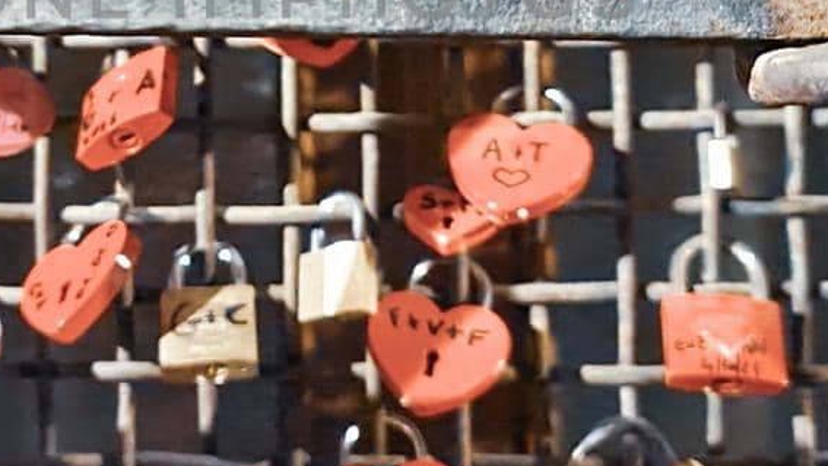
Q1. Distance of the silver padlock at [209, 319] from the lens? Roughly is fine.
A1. 55 centimeters

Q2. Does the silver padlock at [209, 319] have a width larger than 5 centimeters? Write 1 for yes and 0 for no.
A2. 0

